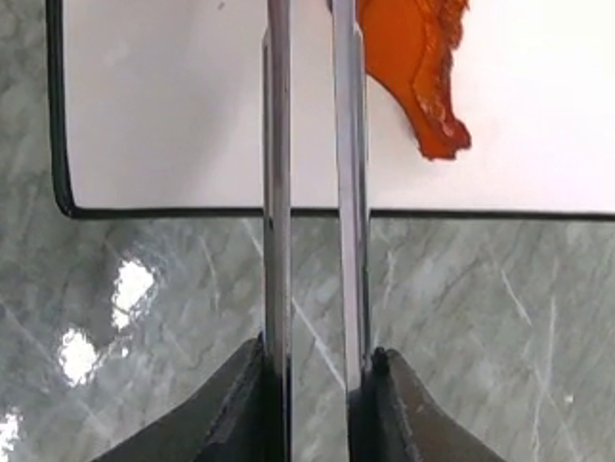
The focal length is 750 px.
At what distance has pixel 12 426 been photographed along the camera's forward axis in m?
0.23

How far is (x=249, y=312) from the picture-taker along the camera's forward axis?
0.830 feet

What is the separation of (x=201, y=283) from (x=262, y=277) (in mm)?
20

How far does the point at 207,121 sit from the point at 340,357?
4.10 inches

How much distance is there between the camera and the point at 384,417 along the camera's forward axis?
105mm

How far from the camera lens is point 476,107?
0.25 metres

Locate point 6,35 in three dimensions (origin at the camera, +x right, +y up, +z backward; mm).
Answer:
(-80, 52, -206)

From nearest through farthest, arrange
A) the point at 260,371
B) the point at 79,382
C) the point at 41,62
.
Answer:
the point at 260,371
the point at 41,62
the point at 79,382

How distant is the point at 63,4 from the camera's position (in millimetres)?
191

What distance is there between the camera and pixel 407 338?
11.01 inches

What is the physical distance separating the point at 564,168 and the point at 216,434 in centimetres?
19.9

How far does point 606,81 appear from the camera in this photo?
0.852ft

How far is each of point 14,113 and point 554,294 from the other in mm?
211

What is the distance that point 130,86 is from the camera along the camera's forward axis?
0.659ft

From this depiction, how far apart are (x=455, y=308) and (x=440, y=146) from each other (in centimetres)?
7.9

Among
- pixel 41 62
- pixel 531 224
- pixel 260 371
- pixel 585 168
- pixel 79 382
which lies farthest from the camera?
pixel 531 224

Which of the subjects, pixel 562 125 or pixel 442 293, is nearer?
pixel 562 125

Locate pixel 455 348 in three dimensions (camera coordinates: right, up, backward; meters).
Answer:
(0.058, -0.046, -0.289)

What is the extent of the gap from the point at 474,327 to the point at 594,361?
71 mm

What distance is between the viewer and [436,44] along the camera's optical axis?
0.21 m

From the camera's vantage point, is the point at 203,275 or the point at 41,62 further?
the point at 203,275

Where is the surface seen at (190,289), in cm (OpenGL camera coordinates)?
(-3.7, -1.9, -24.3)
